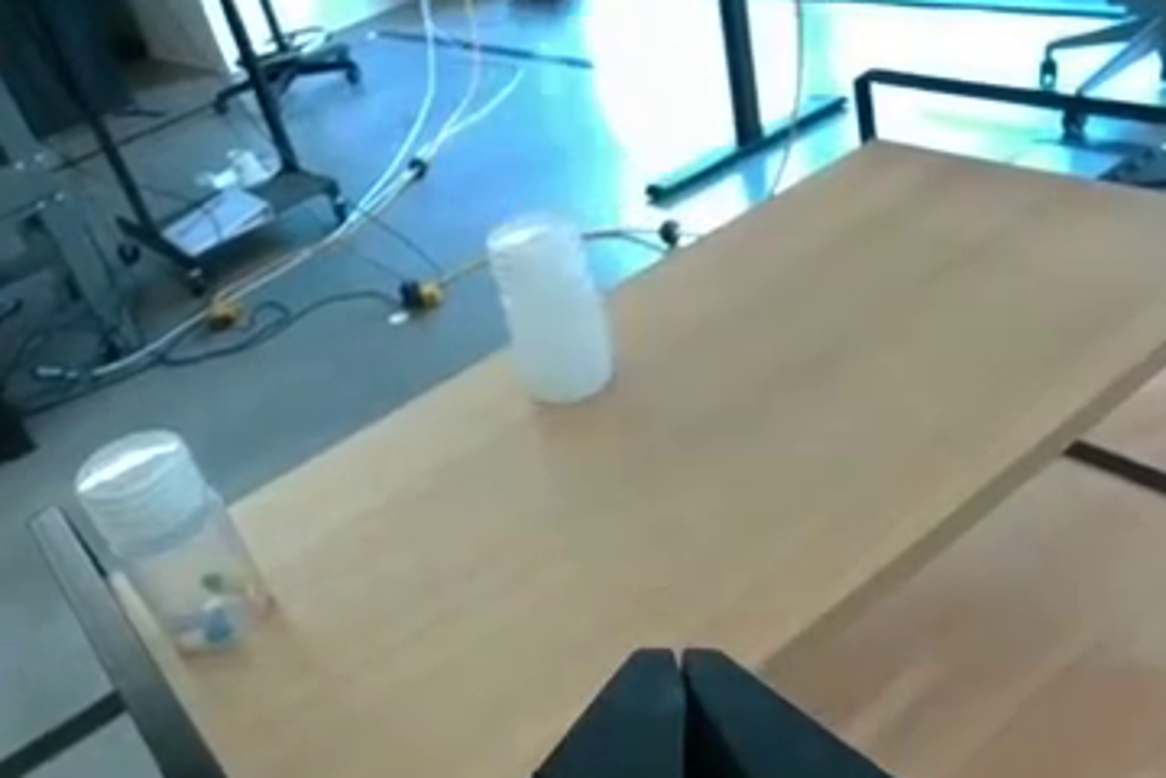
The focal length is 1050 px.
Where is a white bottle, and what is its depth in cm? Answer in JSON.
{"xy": [153, 504], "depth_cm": 29.7}
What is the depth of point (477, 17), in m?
4.694
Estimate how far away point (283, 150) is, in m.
3.531
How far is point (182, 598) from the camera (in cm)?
31.2
